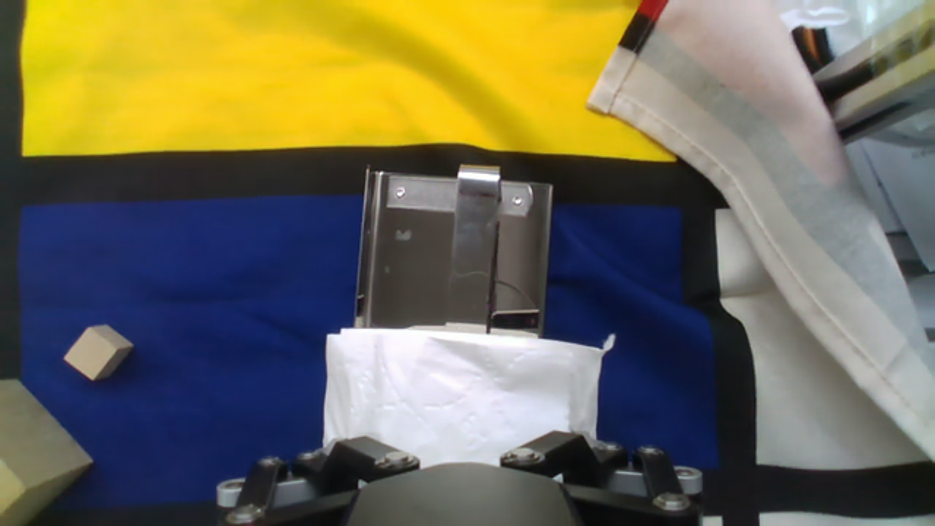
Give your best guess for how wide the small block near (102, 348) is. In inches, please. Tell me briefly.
The width of the small block near (102, 348) is 0.8in.
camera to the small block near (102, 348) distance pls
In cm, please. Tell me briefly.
The depth of the small block near (102, 348) is 32.9cm.
